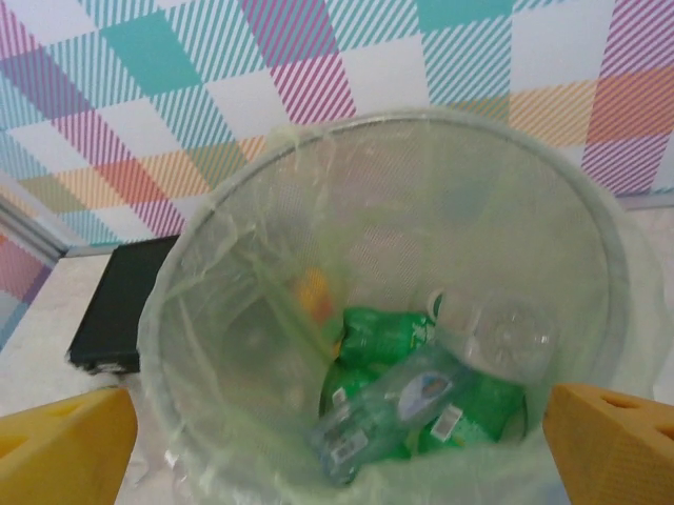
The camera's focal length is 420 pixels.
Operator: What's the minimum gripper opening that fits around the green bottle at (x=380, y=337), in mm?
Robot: 52 millimeters
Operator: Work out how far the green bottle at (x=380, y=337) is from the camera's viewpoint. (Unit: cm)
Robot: 42.5 centimeters
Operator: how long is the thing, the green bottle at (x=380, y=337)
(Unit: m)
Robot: 0.081 meters
